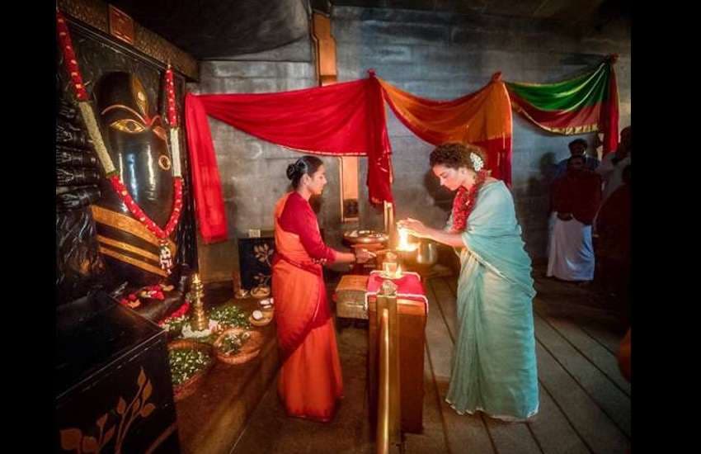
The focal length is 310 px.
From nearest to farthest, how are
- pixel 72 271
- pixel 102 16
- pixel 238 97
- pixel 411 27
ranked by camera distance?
pixel 72 271
pixel 102 16
pixel 238 97
pixel 411 27

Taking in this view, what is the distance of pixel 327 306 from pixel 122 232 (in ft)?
8.16

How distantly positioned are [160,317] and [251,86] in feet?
13.4

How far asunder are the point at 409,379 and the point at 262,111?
4042 mm

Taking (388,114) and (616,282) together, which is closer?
(616,282)

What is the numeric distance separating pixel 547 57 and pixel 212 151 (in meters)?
6.98

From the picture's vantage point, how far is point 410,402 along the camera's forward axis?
2582 mm

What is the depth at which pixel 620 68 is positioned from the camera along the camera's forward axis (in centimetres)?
689

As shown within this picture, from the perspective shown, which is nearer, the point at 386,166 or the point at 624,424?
the point at 624,424

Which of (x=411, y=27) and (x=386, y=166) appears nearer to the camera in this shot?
(x=386, y=166)

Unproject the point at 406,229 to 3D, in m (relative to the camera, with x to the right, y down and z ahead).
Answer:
(0.50, 0.02, 2.75)

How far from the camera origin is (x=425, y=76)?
6188 mm

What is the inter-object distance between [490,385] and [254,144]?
513cm

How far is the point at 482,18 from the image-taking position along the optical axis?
6195mm

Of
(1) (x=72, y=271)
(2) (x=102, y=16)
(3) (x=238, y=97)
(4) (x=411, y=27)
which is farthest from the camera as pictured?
(4) (x=411, y=27)

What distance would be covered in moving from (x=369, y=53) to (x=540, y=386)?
5.93 meters

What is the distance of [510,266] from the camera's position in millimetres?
2564

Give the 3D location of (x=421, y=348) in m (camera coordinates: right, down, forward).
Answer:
(0.56, 0.96, 2.43)

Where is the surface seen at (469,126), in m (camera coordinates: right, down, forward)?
(1.92, -1.62, 4.99)

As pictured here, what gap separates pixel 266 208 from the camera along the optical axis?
19.2ft

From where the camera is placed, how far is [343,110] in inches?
183

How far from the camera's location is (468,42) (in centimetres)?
621

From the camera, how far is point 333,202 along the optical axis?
5.98m
